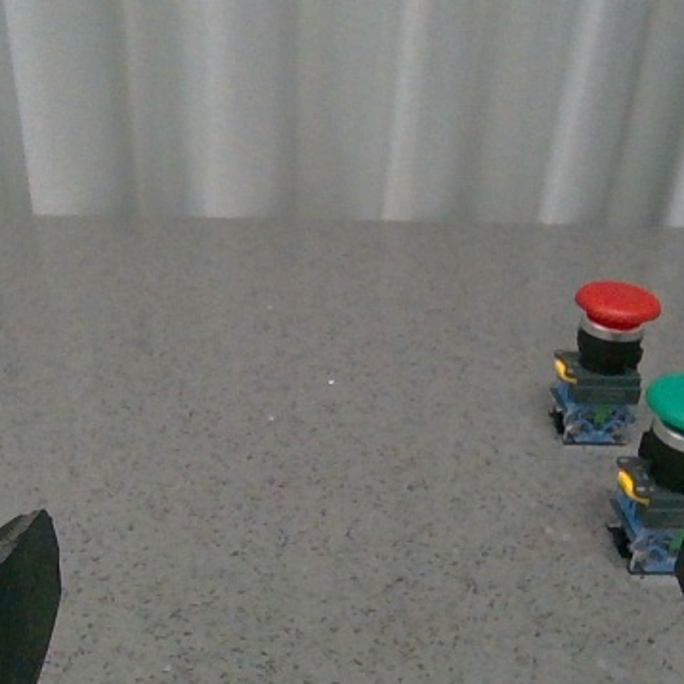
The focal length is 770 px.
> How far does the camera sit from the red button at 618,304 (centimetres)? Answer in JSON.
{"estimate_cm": 35.1}
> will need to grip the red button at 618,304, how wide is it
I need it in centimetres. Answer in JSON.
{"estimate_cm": 3.7}
